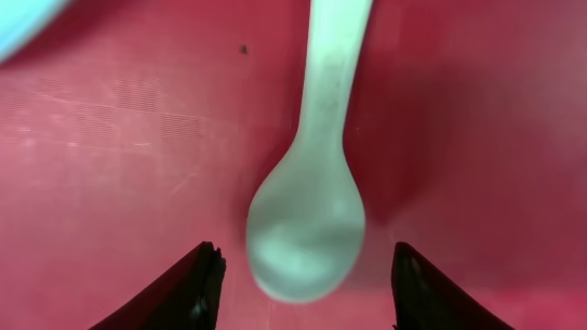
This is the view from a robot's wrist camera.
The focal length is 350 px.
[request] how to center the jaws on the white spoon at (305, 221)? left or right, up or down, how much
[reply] 0.0 inches to the right; 0.2 inches up
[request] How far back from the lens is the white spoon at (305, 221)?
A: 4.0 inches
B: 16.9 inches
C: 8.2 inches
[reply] A: 4.0 inches
